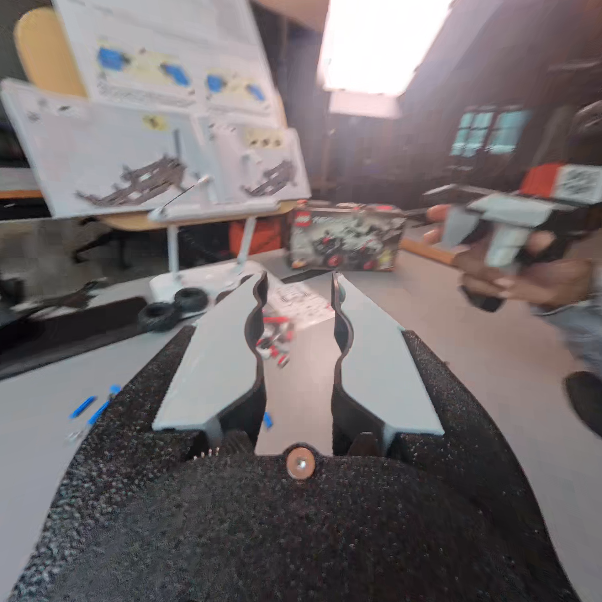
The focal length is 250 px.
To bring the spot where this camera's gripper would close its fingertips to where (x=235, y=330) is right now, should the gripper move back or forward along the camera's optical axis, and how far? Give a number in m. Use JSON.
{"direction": "back", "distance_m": 0.060}

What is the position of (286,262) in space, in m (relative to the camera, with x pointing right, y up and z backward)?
(-0.036, 0.096, -0.630)

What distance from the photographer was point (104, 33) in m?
0.30

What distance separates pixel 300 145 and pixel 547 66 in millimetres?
3747

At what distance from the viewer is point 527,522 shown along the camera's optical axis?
4.7cm

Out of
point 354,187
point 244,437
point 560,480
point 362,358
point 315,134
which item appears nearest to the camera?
point 244,437

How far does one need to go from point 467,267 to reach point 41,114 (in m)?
0.48

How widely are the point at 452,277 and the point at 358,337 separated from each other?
0.66 meters

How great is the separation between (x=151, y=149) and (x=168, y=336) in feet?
0.83

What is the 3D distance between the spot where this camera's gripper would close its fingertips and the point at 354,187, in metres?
0.74

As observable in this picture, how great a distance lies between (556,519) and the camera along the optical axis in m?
0.22

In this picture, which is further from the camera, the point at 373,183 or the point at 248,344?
the point at 373,183

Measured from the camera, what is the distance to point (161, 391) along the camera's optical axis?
70 mm

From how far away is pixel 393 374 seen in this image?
0.08 meters

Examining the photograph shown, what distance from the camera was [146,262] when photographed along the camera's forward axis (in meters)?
2.06

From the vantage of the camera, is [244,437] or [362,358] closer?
[244,437]

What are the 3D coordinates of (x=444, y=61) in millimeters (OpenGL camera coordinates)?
(300, 499, -526)

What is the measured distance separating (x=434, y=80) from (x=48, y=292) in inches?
87.42

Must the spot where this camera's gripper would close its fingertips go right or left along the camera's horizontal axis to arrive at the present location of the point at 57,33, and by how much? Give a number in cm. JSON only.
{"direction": "left", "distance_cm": 26.3}

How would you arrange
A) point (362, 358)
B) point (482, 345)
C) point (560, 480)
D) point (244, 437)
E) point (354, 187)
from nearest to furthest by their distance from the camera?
point (244, 437) < point (362, 358) < point (560, 480) < point (482, 345) < point (354, 187)

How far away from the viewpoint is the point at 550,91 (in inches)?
136.26

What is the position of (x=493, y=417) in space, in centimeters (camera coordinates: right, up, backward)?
(22.8, -13.8, -29.9)

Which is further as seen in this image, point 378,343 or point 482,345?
point 482,345

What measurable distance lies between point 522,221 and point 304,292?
0.36 metres

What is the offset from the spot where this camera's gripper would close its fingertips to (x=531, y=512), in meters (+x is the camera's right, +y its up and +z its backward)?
(0.044, -0.055, 0.104)

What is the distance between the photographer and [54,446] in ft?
0.76

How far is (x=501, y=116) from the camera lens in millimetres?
3714
